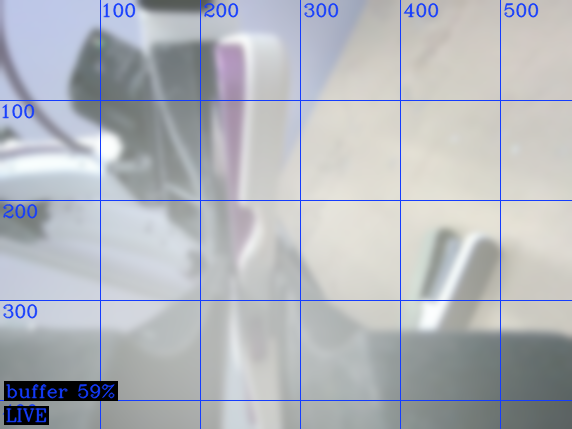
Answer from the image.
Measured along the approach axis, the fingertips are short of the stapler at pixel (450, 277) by 6.3 cm.
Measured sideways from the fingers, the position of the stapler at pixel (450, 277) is 14.5 cm to the right.
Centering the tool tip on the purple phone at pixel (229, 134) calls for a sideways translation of 0.6 cm to the left.
